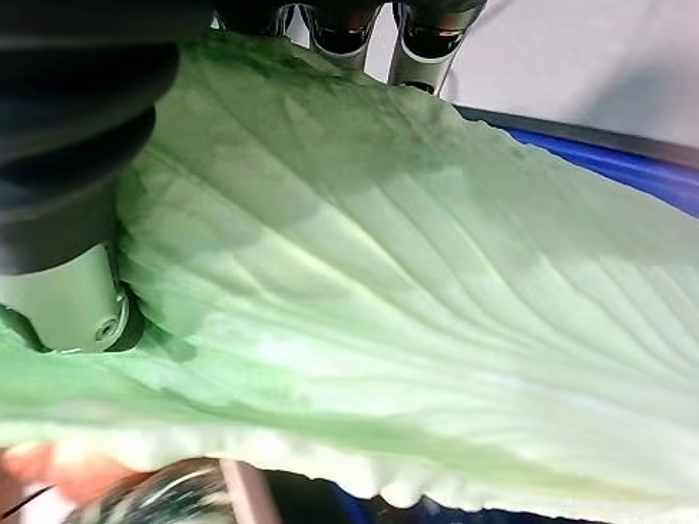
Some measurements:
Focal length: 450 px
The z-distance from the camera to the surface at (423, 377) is 4 in.
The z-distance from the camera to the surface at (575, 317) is 4 in.
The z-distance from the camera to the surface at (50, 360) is 3 in.
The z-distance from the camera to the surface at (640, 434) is 4 in.
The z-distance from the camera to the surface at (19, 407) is 3 in.
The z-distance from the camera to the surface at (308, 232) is 3 in.
